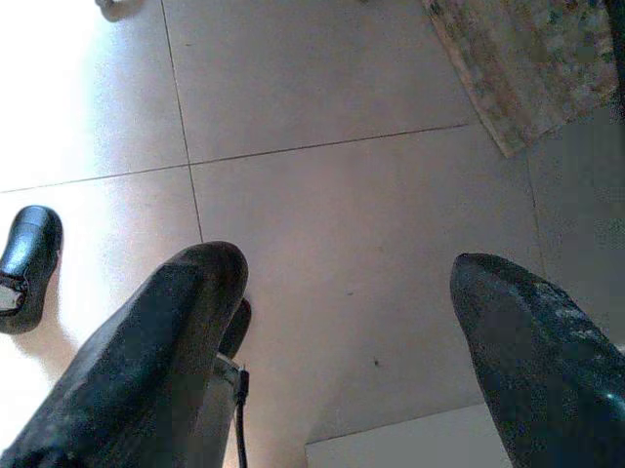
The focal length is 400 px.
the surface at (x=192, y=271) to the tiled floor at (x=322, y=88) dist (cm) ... 61.7
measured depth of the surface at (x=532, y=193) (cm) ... 70.8
